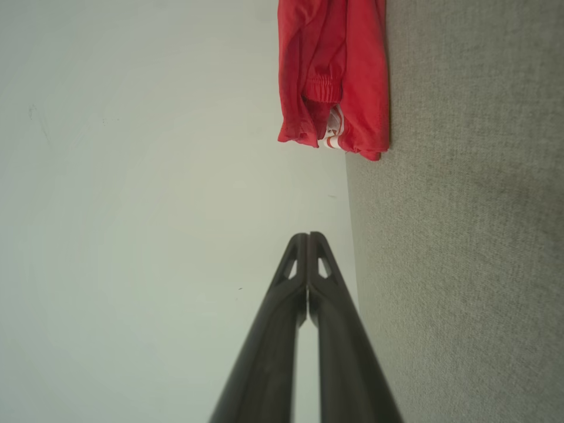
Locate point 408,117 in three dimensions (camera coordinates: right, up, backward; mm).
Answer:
(76, 57, -168)

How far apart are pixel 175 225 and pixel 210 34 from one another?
33.1cm

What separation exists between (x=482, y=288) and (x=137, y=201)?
54.9cm

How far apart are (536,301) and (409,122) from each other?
0.114 m

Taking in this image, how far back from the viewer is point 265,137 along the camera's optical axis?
51.3 cm

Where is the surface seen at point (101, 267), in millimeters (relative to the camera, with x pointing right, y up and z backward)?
(-345, -108, -597)

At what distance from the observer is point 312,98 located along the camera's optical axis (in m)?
0.214

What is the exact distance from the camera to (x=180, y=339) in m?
0.690

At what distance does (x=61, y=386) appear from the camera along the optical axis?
2.355 ft

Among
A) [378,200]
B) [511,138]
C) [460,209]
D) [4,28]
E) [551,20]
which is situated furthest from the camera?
[4,28]

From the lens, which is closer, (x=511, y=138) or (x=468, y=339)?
(x=511, y=138)

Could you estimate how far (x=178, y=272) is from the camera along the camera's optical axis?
0.617 meters

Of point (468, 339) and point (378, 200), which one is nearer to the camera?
point (468, 339)

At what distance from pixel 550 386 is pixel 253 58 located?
1.627 ft

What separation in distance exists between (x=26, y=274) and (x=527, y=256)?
75.4 cm

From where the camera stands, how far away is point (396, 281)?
0.759ft

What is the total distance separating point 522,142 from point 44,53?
579 millimetres

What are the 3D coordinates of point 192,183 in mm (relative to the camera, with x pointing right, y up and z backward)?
(-156, 51, -539)

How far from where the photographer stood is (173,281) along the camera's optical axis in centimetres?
62.6

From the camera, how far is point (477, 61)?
4.28 inches

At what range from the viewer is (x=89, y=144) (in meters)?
0.497

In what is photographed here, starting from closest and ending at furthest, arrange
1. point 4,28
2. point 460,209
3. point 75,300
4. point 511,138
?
point 511,138, point 460,209, point 4,28, point 75,300

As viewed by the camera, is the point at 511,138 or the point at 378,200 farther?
the point at 378,200
